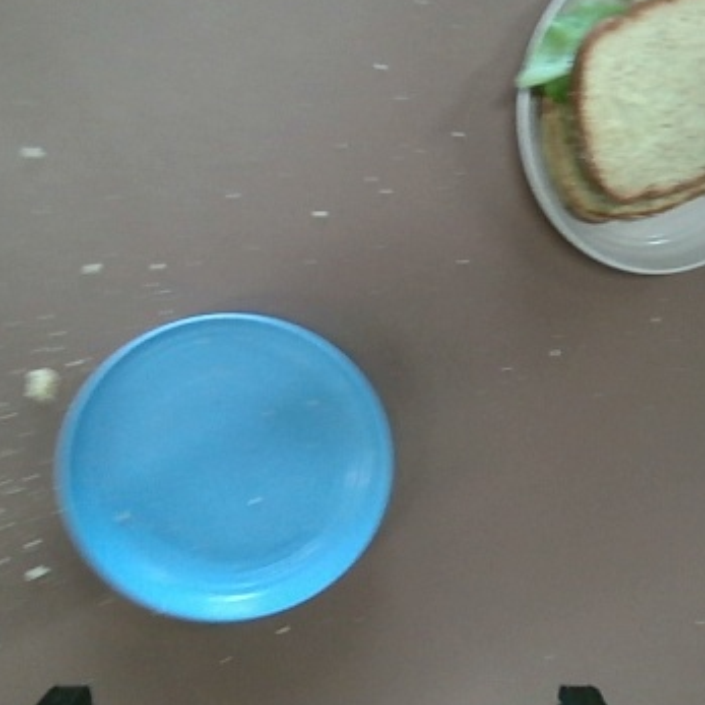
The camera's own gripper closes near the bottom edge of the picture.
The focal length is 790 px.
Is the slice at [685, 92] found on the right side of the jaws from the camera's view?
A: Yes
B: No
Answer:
A
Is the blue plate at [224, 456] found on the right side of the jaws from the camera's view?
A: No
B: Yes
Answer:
A
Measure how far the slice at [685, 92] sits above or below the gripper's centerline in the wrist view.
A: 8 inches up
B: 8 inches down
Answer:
A
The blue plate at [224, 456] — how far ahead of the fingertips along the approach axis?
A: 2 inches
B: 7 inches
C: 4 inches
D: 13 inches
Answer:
D
